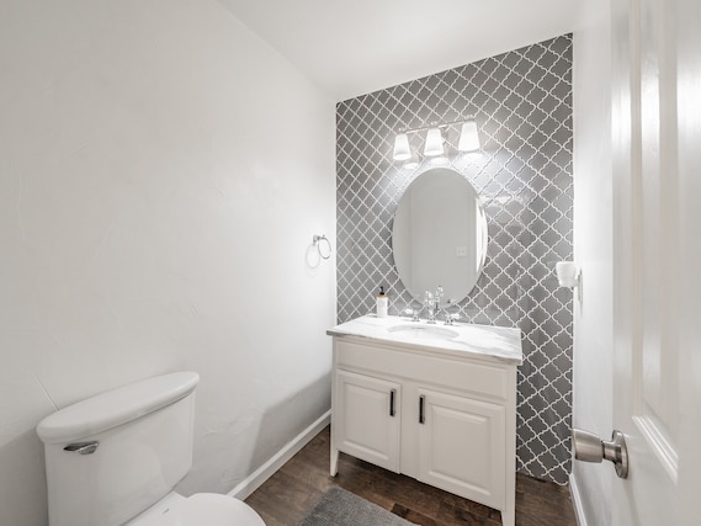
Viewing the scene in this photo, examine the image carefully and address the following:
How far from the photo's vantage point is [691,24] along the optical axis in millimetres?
302

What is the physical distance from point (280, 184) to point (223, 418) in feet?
4.32

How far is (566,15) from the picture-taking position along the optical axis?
159cm

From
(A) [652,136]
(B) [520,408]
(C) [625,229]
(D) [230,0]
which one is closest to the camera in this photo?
(A) [652,136]

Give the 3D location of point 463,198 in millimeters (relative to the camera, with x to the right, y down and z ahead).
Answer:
(713, -405, 1987)

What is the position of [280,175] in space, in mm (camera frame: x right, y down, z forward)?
(-433, -535, 1907)

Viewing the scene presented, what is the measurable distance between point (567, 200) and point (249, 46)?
1.92 metres

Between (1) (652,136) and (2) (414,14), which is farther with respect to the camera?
(2) (414,14)

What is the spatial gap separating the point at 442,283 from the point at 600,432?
1.08m

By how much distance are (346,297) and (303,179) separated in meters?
0.94

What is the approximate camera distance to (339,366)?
5.82 ft

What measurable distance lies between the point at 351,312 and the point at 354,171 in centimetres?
107

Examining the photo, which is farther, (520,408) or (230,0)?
(520,408)

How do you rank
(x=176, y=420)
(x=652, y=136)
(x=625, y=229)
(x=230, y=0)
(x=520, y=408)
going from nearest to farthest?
(x=652, y=136), (x=625, y=229), (x=176, y=420), (x=230, y=0), (x=520, y=408)

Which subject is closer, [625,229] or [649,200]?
[649,200]

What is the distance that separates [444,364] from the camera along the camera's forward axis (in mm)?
1503

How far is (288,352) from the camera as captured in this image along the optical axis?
6.46 ft

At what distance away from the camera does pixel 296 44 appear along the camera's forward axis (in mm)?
1814

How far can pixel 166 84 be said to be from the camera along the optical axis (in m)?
1.29

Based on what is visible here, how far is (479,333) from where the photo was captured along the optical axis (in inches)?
69.7

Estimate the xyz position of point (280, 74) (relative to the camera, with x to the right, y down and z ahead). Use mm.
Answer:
(-433, -1152, 1904)

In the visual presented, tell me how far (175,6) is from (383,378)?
197 centimetres

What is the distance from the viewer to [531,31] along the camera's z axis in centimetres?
170
